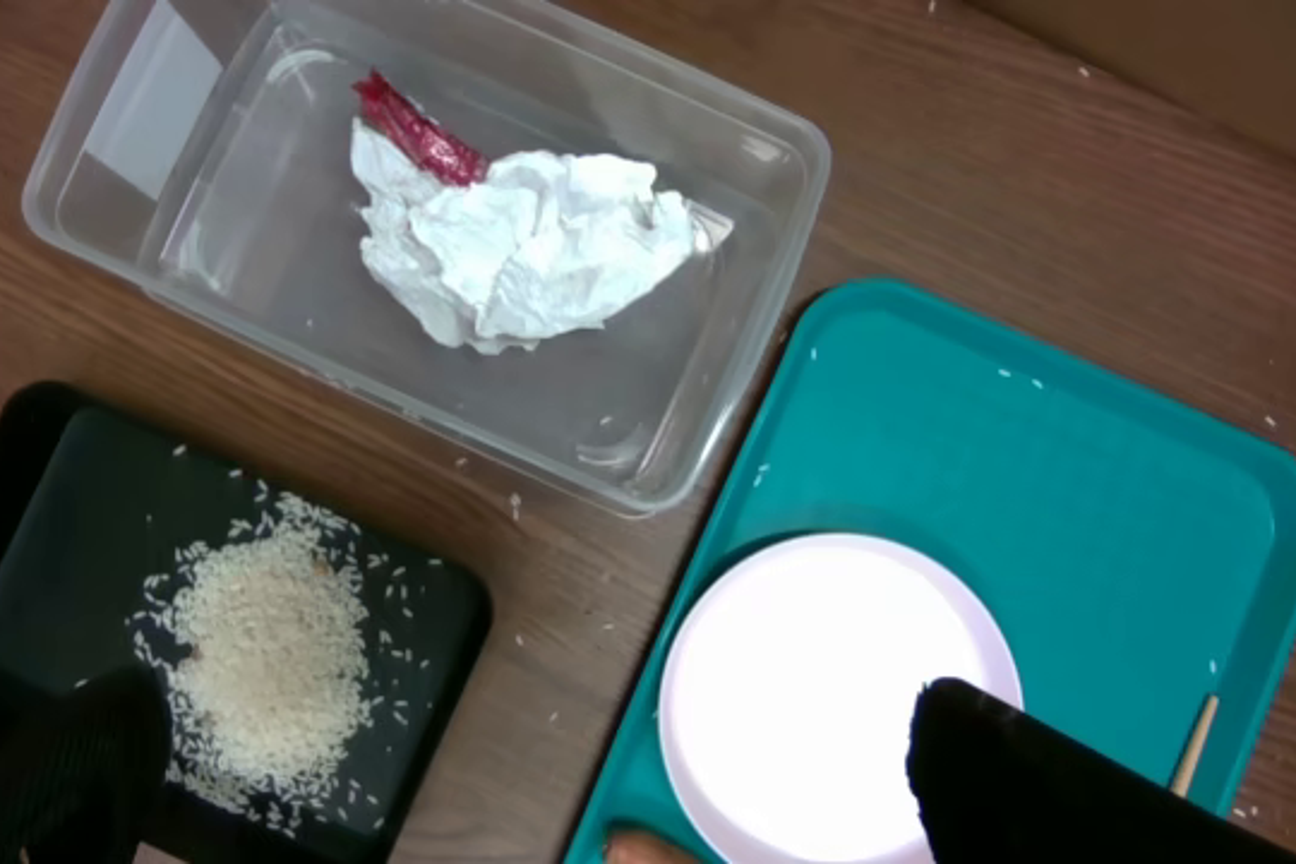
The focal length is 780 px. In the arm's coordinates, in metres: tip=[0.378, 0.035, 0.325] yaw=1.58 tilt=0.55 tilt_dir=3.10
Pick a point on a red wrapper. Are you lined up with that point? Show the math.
Red wrapper: at (440, 154)
Going straight down, the gripper lands at: (522, 550)
Gap right in the picture ≈ -0.043 m
Gap up in the picture ≈ 0.198 m
Picture right, in the arm's axes = (cos(yaw), sin(yaw)) = (cos(1.58), sin(1.58)) = (-0.009, 1.000)
Picture up, in the arm's axes = (-sin(yaw), cos(yaw)) = (-1.000, -0.009)
Move = gap right × picture right + gap up × picture up = -0.043 × (-0.009, 1.000) + 0.198 × (-1.000, -0.009) = (-0.198, -0.045) m
New position = tip + move = (0.378, 0.035) + (-0.198, -0.045) = (0.180, -0.010) m
Distance to move = √((-0.198)² + (-0.045)²) = 0.203 m
Lined up (within 0.02 m)? 0.203 ≥ 0.02, so no
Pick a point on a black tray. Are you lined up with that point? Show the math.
Black tray: at (85, 502)
Going straight down, the gripper lands at: (522, 550)
Gap right in the picture ≈ -0.239 m
Gap up in the picture ≈ 0.022 m
Picture right, in the arm's axes = (cos(yaw), sin(yaw)) = (cos(1.58), sin(1.58)) = (-0.009, 1.000)
Picture up, in the arm's axes = (-sin(yaw), cos(yaw)) = (-1.000, -0.009)
Move = gap right × picture right + gap up × picture up = -0.239 × (-0.009, 1.000) + 0.022 × (-1.000, -0.009) = (-0.020, -0.239) m
New position = tip + move = (0.378, 0.035) + (-0.020, -0.239) = (0.358, -0.204) m
Distance to move = √((-0.020)² + (-0.239)²) = 0.240 m
Lined up (within 0.02 m)? 0.240 ≥ 0.02, so no
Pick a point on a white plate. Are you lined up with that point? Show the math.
White plate: at (836, 622)
Going straight down, the gripper lands at: (522, 550)
Gap right in the picture ≈ 0.169 m
Gap up in the picture ≈ -0.038 m
Picture right, in the arm's axes = (cos(yaw), sin(yaw)) = (cos(1.58), sin(1.58)) = (-0.009, 1.000)
Picture up, in the arm's axes = (-sin(yaw), cos(yaw)) = (-1.000, -0.009)
Move = gap right × picture right + gap up × picture up = 0.169 × (-0.009, 1.000) + (-0.038) × (-1.000, -0.009) = (0.036, 0.169) m
New position = tip + move = (0.378, 0.035) + (0.036, 0.169) = (0.414, 0.204) m
Distance to move = √(0.036² + 0.169²) = 0.173 m
Lined up (within 0.02 m)? 0.173 ≥ 0.02, so no
